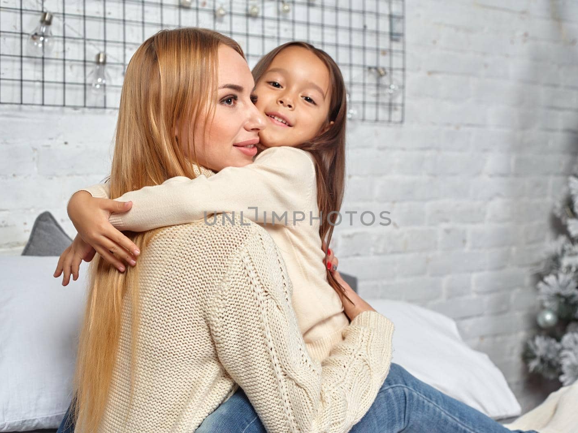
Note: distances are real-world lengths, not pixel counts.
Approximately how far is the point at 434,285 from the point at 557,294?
44cm

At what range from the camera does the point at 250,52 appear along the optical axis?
1797 millimetres

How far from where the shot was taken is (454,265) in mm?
2258

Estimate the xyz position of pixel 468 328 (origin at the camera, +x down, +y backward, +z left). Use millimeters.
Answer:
(438, -2316, -705)

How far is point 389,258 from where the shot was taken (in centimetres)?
211

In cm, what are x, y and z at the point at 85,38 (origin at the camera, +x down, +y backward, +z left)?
(-48, -159, 54)

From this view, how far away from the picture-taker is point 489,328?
2.36 meters

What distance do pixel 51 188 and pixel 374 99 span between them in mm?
1062

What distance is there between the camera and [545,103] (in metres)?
2.35

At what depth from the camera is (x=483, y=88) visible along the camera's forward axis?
2218 mm

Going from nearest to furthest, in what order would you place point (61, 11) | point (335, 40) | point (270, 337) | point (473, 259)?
point (270, 337)
point (61, 11)
point (335, 40)
point (473, 259)

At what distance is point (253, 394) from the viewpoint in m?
0.82

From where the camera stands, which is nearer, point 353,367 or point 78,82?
point 353,367

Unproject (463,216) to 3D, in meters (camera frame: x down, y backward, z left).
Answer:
(0.00, -2.25, -0.66)

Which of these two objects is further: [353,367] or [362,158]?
[362,158]

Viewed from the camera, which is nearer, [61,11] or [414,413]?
[414,413]

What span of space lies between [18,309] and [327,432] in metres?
0.69

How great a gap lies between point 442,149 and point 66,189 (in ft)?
4.26

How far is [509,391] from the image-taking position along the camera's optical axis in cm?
152

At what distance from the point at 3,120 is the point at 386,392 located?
1165 mm

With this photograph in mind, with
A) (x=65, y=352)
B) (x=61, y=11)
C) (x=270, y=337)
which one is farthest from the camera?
(x=61, y=11)

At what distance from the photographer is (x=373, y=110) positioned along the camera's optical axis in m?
2.01

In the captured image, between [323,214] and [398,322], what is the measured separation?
44 centimetres
